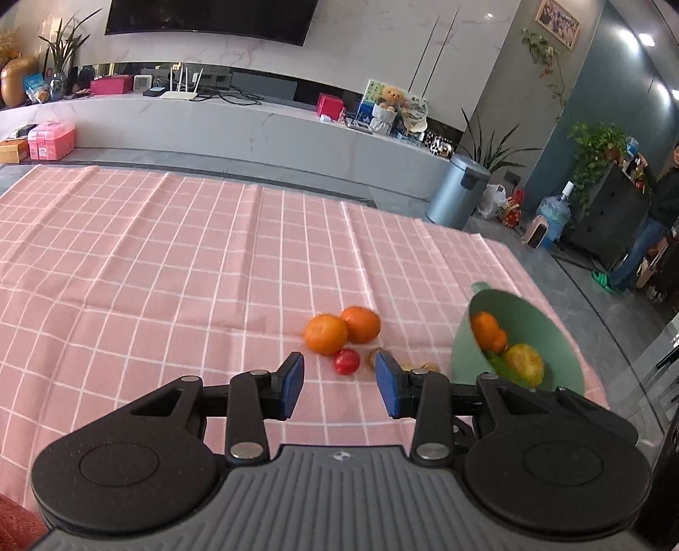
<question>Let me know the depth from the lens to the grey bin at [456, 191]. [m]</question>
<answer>That's 1.528 m.</answer>
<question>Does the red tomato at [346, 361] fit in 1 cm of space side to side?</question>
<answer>no</answer>
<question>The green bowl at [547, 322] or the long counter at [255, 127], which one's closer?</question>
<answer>Going with the green bowl.</answer>
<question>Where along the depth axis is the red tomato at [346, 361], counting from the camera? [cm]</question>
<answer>Depth: 30.4 cm.</answer>
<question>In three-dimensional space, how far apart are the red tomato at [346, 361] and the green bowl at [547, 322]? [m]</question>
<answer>~0.293 m</answer>
